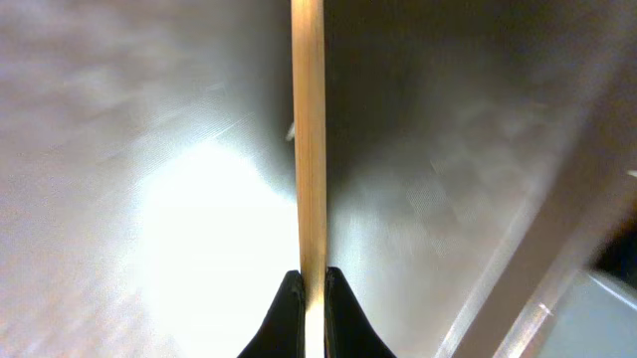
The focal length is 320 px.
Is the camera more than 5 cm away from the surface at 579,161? yes
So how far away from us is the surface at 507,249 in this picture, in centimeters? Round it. 12 cm
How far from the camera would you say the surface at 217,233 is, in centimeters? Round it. 12 cm
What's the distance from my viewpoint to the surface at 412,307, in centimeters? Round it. 14 cm
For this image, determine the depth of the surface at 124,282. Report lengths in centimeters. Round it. 13 cm
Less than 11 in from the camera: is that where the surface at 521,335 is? yes
